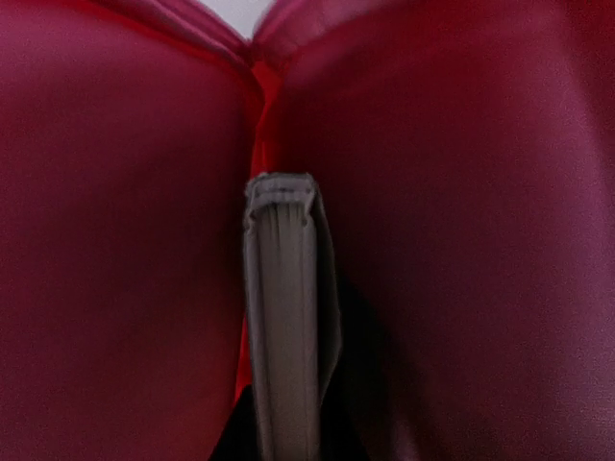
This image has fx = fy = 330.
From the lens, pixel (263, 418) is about 0.062 meters away.
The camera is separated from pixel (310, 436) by 0.062 meters.
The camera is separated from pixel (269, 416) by 0.062 meters.
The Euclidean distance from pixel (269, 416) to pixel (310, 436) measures 0.010 meters.
